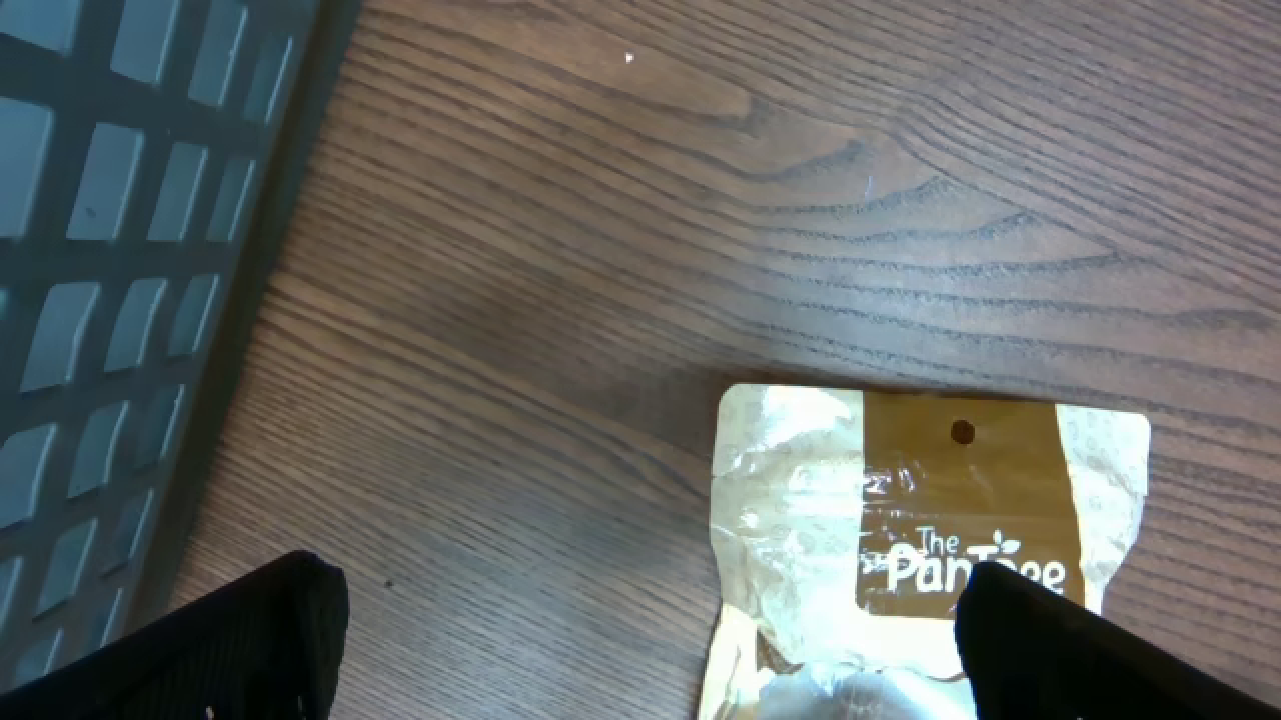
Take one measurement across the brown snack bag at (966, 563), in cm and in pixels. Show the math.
Physical size: about 12.9 cm
Edges: (716, 550), (1114, 572)
Size in pixels = sqrt((1114 - 716)^2 + (572 - 550)^2) = 399 px
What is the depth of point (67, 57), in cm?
12.1
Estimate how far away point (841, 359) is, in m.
0.229
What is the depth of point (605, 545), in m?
0.244
